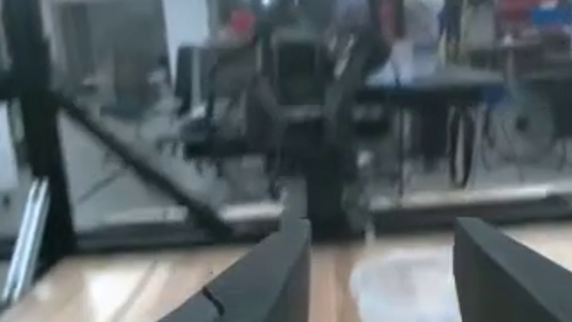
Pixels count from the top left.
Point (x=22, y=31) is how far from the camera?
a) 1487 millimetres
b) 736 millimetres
b) 736 millimetres
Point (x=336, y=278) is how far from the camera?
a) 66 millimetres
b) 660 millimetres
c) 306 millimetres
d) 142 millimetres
b) 660 millimetres
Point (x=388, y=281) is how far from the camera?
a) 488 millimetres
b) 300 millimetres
a) 488 millimetres
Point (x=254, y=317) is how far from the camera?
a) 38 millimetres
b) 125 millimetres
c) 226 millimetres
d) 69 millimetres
d) 69 millimetres
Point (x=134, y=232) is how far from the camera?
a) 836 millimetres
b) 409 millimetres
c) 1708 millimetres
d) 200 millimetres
a) 836 millimetres
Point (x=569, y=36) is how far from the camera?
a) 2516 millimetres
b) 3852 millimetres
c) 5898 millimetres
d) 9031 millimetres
b) 3852 millimetres
